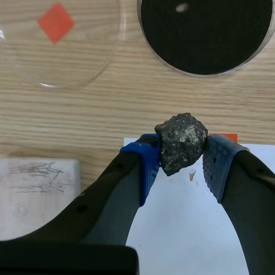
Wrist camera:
Point [221, 209] is at a depth of 0.163 m.
The z-distance from the camera to the dark speckled mineral at [182, 140] is 0.123 m.
Taking depth into account, the dark speckled mineral at [182, 140] and point [221, 209] are 0.076 m apart.
Point [11, 96] is farther from the camera than point [258, 225] by 0.086 m.
The distance from the camera to point [220, 91] is 0.153 m.
